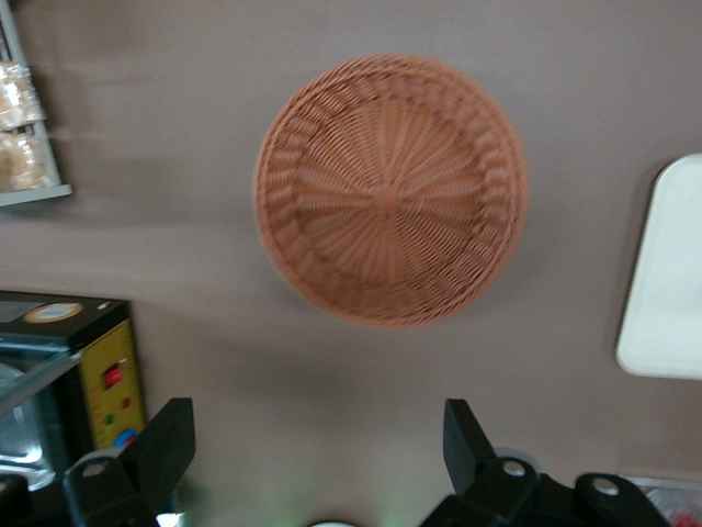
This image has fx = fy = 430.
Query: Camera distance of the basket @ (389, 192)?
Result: 0.498 metres
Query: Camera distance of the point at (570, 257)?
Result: 0.505 metres
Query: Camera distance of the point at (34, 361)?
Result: 0.485 metres
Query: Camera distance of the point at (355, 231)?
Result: 0.518 metres
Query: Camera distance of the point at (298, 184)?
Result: 0.505 metres
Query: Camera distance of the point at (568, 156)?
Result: 0.470 metres
